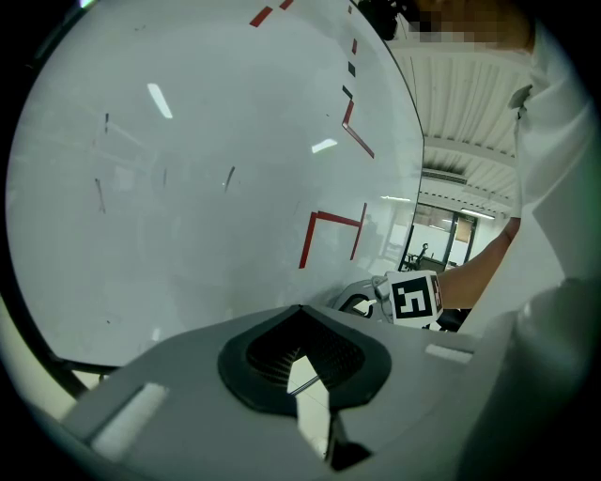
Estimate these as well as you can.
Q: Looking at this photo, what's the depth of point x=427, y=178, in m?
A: The estimated depth of point x=427, y=178 from the camera is 2.859 m.
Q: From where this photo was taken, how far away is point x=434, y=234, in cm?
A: Seen from the camera, point x=434, y=234 lies at a depth of 372.4 cm.
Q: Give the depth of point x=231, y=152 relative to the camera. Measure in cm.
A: The range from the camera to point x=231, y=152 is 10.3 cm.
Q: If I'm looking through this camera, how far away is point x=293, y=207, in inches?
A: Point x=293, y=207 sits 6.4 in from the camera.
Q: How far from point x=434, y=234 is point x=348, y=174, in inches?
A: Measured in 3D, the distance from point x=348, y=174 to point x=434, y=234 is 220.2 in.
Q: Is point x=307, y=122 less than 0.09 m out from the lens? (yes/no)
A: No.
